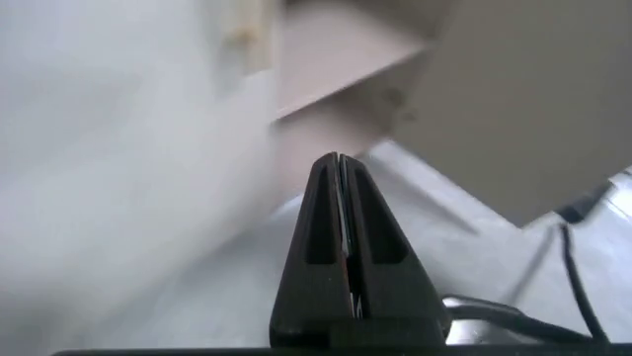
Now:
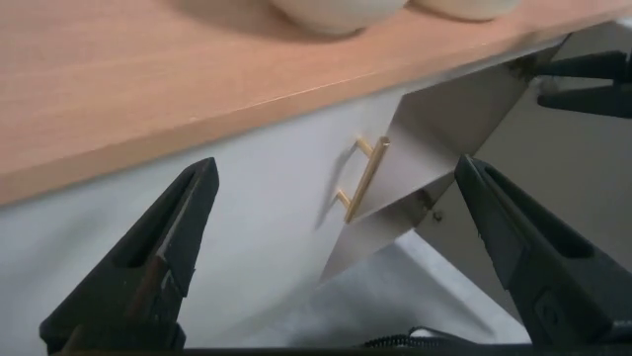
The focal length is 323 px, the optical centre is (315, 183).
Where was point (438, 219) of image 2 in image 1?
[410, 119]
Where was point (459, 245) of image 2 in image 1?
[435, 143]
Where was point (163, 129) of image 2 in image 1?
out of view
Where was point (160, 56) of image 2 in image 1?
out of view
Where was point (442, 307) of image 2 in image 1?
[423, 214]
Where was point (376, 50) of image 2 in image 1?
out of view
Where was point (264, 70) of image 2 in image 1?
out of view
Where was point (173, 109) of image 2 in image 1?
out of view
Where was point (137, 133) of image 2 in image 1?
out of view
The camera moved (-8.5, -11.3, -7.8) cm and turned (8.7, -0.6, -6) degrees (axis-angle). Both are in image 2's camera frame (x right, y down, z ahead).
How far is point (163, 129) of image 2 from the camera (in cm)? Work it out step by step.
Match in image 1: out of view, so can't triangulate
Estimated depth ≈ 12.9 cm
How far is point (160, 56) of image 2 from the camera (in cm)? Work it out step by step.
Match in image 1: out of view, so can't triangulate
Estimated depth ≈ 16.4 cm
